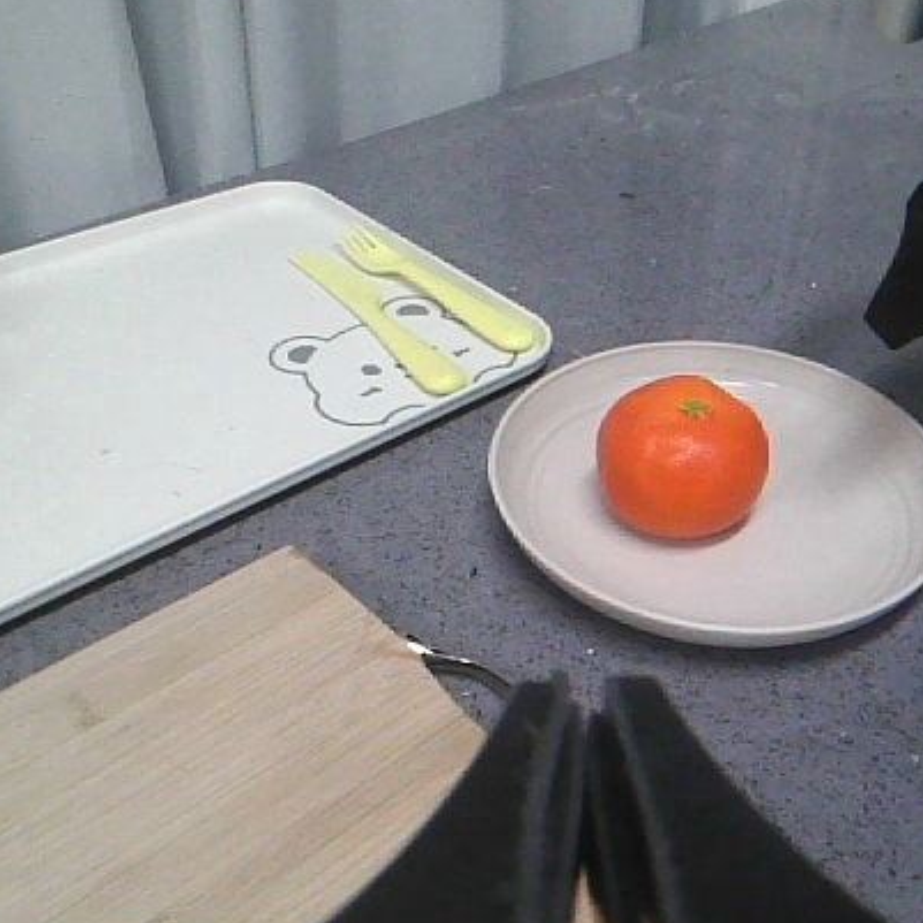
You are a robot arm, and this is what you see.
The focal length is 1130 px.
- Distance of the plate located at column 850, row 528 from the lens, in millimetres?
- Roughly 490 mm from the viewpoint.
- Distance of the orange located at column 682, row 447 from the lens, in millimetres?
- Roughly 447 mm from the viewpoint.
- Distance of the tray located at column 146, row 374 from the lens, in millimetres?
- Roughly 558 mm from the viewpoint.
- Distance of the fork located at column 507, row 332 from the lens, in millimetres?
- Roughly 592 mm from the viewpoint.
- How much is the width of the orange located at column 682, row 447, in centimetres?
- About 7.0 cm, judging by the image.
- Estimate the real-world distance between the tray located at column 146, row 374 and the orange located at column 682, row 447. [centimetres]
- roughly 28.1 cm
